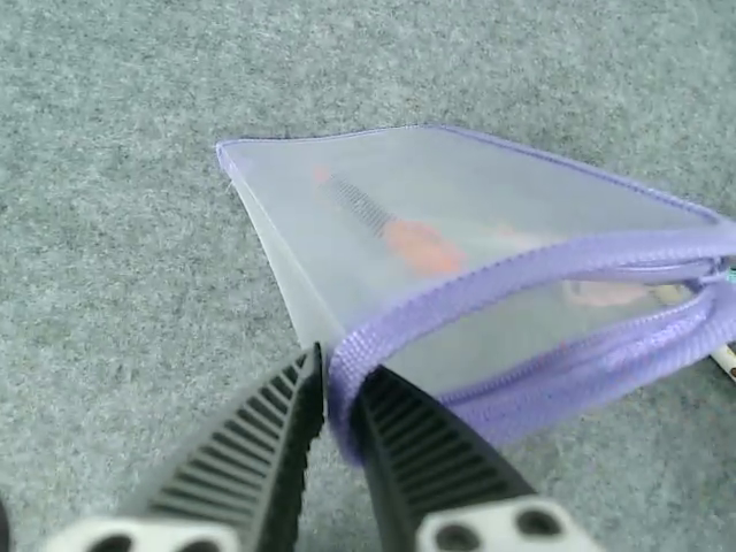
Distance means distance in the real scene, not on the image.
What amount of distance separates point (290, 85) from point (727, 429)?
1.097 feet

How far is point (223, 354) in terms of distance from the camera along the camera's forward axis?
0.924ft

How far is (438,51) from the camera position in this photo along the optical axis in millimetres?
315

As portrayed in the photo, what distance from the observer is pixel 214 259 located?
0.29m

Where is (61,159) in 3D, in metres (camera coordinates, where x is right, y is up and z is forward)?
(-0.163, 0.063, 0.279)

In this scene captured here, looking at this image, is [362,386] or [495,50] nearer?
[362,386]

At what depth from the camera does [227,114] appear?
294 mm

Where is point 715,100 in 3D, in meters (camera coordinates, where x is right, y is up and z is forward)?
(0.228, 0.115, 0.339)

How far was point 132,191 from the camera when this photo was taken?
0.28 metres

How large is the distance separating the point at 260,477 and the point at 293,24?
0.28m

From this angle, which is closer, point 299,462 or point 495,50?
point 299,462

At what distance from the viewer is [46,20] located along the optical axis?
28.6 centimetres

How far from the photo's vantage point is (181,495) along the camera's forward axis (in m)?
0.08

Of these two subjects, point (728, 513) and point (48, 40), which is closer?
point (48, 40)

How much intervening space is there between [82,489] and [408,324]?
24.0 cm

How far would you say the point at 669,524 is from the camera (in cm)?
30.6

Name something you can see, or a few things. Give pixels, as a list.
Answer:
- orange-capped marker (420,244)
